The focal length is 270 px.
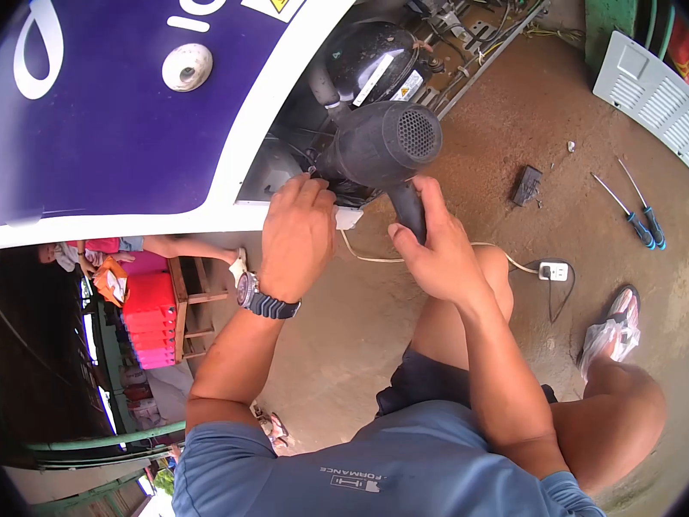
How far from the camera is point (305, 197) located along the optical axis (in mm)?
300

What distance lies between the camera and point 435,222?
10.03 inches

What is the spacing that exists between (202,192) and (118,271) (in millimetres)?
1116

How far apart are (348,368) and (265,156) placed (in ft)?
2.914

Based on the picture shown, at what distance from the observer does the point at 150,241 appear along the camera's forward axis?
1.170 metres

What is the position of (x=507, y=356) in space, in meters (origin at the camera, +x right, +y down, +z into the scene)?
(0.177, 0.108, 0.236)

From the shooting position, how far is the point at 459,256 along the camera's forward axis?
244 millimetres

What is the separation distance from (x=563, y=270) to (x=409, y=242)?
511 mm

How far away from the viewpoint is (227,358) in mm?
288

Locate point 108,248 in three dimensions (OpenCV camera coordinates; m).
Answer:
(-1.285, -0.049, 1.006)

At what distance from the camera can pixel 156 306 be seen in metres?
1.371

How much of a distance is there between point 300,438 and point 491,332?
166.1 cm

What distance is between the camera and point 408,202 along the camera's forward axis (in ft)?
0.883

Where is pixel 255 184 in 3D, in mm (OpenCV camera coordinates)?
(-143, -118, 395)

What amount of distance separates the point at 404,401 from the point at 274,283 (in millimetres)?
354

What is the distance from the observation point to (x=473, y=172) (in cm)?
60.2

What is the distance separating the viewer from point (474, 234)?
621 millimetres
